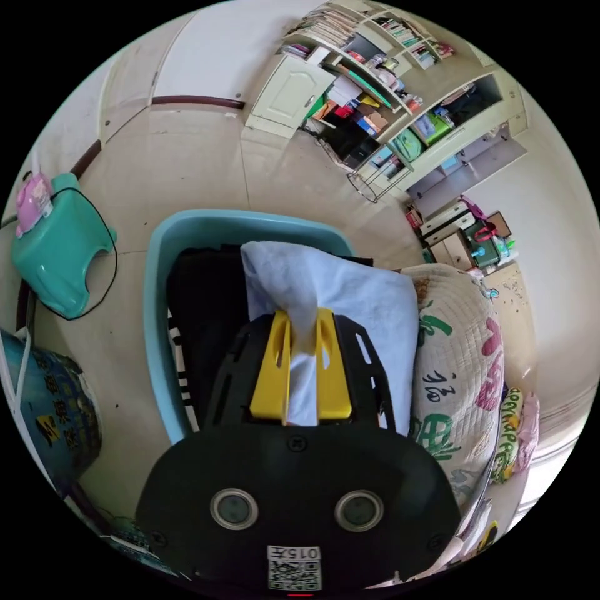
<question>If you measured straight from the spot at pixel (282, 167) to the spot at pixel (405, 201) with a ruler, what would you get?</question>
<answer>about 247.9 cm</answer>
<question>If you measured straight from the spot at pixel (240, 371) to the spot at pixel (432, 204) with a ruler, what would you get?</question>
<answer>about 343.3 cm</answer>
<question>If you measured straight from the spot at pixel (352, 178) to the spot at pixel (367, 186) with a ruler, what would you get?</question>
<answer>about 28.9 cm</answer>
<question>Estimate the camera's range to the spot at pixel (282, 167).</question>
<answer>about 109.4 cm</answer>
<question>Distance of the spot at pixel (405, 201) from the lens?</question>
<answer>about 242.4 cm</answer>
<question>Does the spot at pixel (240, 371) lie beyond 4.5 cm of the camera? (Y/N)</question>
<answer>Y</answer>
